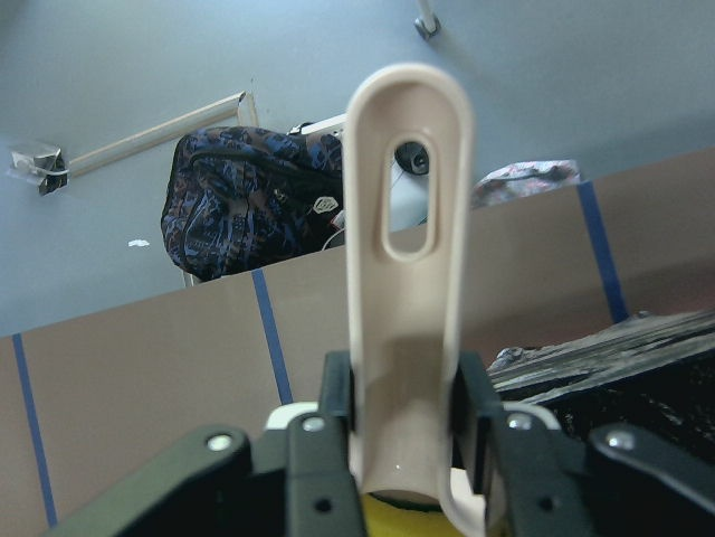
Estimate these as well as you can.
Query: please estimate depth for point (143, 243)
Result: About 1.47 metres
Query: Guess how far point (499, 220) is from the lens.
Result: About 0.34 metres
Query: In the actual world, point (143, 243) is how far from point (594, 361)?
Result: About 1.43 metres
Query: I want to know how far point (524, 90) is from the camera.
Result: About 1.18 metres
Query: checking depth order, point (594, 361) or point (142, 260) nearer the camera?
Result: Point (594, 361)
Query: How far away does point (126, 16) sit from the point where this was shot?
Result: About 1.55 metres
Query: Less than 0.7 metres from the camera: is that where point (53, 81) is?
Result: No
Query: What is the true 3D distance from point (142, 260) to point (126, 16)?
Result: About 0.74 metres
